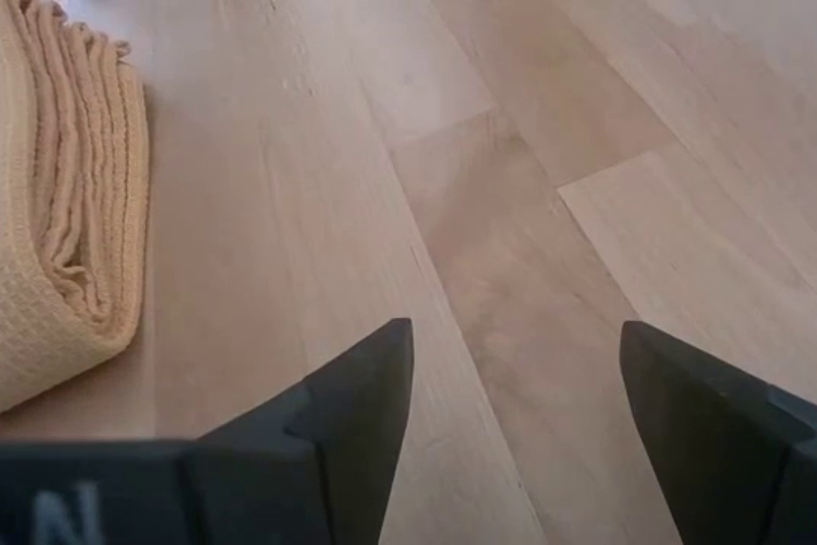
Q: How far forward of the tool tip is the cloth @ (70, 133), along the tool axis?
A: 3.4 inches
Q: what's the side-to-side gap from the fingers to the cloth @ (70, 133)
A: 6.3 inches to the left
Q: Where is the cloth @ (70, 133) vertically relative to where my hand is pointing, in the wrist camera image?
A: 1.7 inches up
